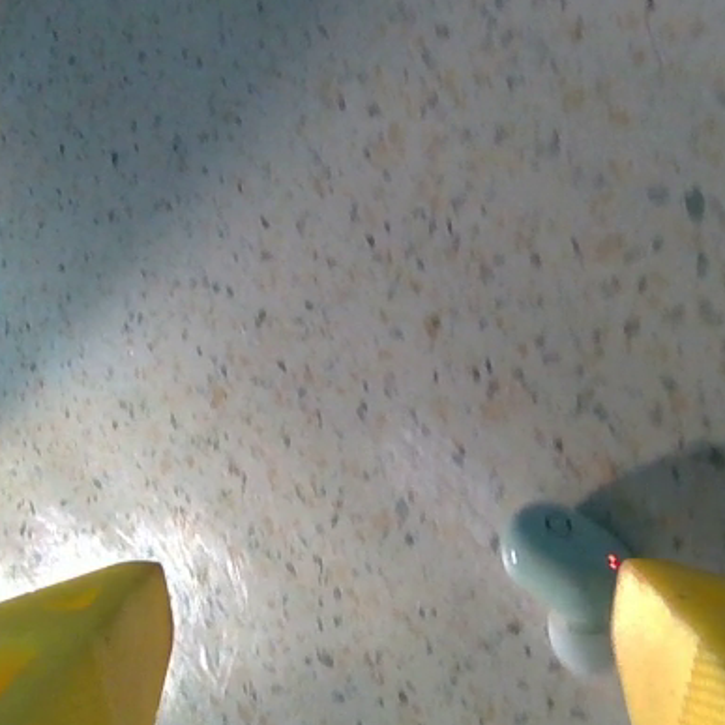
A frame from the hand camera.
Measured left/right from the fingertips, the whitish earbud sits three centimetres to the right.
